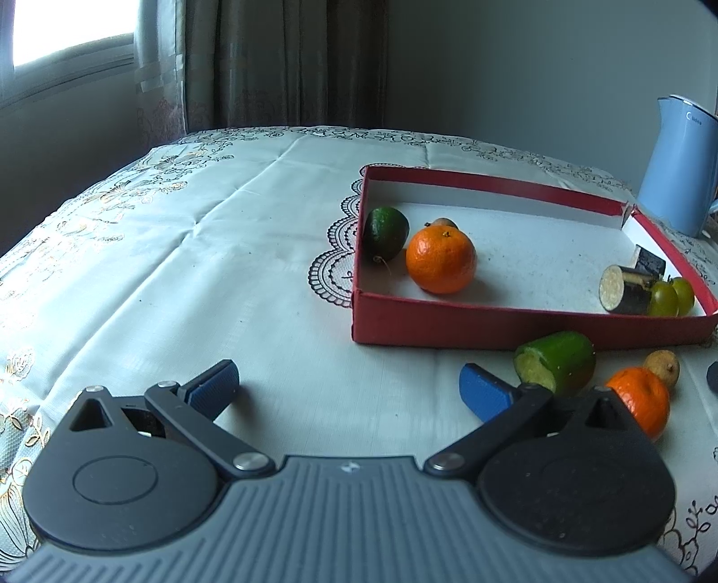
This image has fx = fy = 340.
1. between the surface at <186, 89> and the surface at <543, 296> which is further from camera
the surface at <186, 89>
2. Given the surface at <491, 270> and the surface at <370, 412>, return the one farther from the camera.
the surface at <491, 270>
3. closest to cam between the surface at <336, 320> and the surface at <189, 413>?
the surface at <189, 413>
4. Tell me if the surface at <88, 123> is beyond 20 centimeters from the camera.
yes
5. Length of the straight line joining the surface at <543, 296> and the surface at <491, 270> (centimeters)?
~4.2 centimeters
